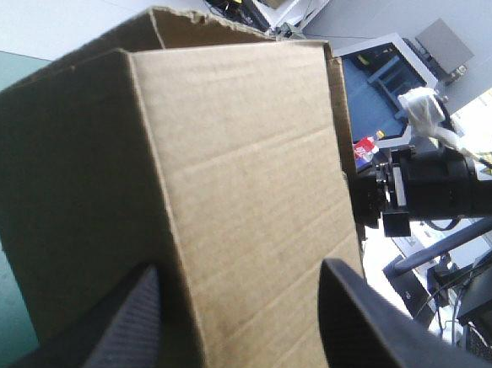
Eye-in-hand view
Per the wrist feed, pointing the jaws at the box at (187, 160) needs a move up.
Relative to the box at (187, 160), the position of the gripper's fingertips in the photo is lower.
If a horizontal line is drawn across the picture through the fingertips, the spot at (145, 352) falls below it.
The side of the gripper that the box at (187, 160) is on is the left.
